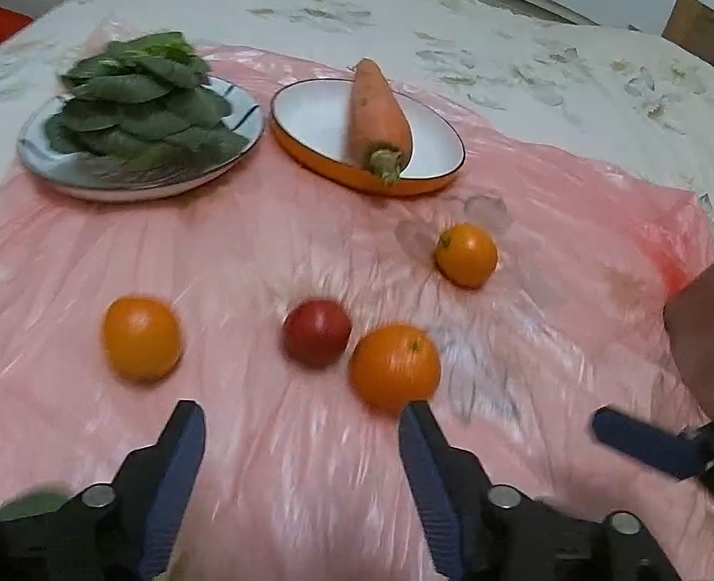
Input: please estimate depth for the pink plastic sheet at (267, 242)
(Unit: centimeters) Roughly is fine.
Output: about 25 cm
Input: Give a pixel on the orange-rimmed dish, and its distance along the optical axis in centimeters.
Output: (431, 175), 33 cm
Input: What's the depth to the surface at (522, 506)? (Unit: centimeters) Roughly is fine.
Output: about 8 cm
